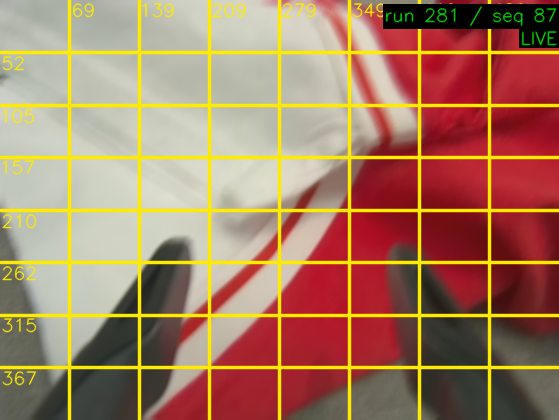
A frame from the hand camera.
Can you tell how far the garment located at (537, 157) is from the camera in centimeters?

14.8 cm

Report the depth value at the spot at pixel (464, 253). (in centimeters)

15.7 cm

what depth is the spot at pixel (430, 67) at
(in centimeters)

15.4 cm

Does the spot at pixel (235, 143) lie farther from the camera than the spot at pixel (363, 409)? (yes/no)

Yes

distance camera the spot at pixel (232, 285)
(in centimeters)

14.1 cm

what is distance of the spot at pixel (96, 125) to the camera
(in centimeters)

16.0 cm

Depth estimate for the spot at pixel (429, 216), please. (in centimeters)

15.7 cm

